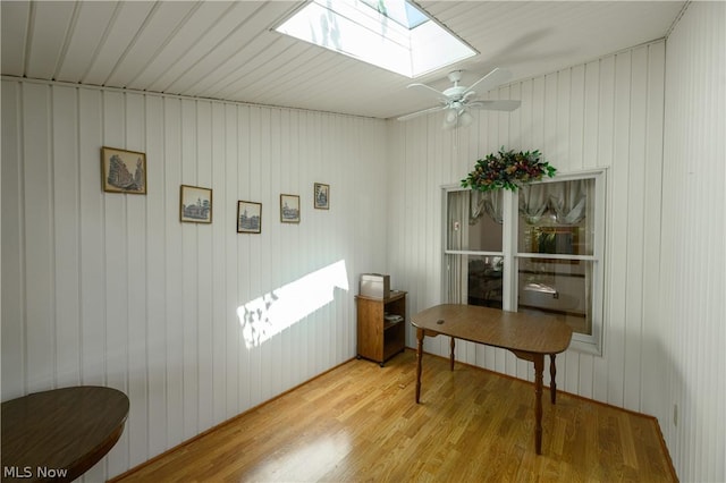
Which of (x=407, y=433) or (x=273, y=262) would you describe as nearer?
(x=407, y=433)

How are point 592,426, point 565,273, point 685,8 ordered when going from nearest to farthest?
point 685,8
point 592,426
point 565,273

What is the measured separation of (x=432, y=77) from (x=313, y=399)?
306 cm

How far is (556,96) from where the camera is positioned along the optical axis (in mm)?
2881

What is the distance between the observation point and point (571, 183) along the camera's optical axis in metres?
2.93

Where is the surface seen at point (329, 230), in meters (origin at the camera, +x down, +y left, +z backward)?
(-0.12, 0.37, -3.46)

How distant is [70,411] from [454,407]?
264 cm

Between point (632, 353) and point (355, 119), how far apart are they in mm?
3494

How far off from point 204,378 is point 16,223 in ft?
5.01

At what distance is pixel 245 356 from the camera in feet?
8.87

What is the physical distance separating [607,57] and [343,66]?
2233 millimetres

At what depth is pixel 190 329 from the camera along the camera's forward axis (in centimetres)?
237

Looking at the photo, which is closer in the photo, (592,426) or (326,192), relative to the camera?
(592,426)

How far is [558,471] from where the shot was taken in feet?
6.63

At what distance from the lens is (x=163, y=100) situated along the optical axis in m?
2.21

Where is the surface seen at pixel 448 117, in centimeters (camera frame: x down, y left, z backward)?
(-97, -67, -246)

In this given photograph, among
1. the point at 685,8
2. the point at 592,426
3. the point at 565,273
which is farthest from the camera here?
the point at 565,273

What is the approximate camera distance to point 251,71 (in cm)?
213

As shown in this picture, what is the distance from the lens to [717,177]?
150 centimetres

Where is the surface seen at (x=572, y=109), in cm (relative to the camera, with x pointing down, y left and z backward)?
(-118, -187, -281)

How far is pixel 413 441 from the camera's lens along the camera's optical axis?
2.32 metres

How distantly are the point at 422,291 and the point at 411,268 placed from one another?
1.08 feet

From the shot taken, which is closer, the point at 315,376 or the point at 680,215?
the point at 680,215
